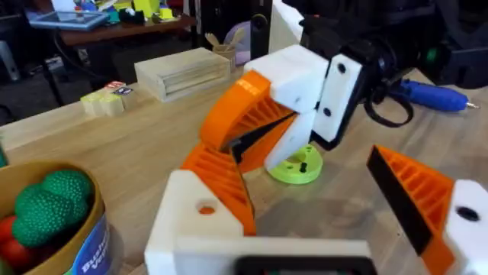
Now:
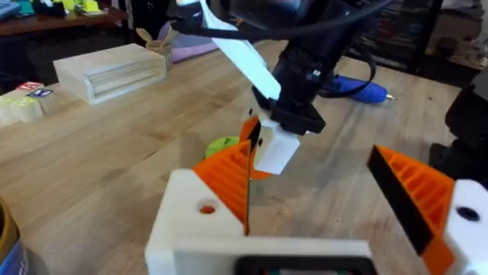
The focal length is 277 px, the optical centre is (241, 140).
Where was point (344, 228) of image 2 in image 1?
[404, 243]
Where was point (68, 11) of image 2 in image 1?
[147, 19]
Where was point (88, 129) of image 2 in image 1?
[159, 124]
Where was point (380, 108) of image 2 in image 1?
[458, 118]
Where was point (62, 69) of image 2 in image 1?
[140, 70]
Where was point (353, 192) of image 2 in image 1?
hidden
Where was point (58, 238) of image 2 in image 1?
[131, 217]
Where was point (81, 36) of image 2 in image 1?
[156, 40]
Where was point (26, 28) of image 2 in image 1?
[113, 35]
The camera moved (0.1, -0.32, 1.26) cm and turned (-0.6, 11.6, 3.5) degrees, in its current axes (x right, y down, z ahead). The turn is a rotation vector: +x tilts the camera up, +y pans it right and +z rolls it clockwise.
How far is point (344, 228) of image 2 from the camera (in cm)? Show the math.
Same point in image 1: (404, 243)
Lens distortion: small
Without the rotation = (404, 243) rotated by (0.6, -11.6, -3.5) degrees = (340, 223)
Shift in y = 223 - 228 = -5 px, too small to triangulate
Estimated depth ≈ 35.8 cm
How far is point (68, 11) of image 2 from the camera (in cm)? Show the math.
Same point in image 1: (147, 19)
Lens distortion: small
Without the rotation = (147, 19) rotated by (0.6, -11.6, -3.5) degrees = (70, 12)
Shift in x = 70 - 68 = 2 px, too small to triangulate
Estimated depth ≈ 144.7 cm
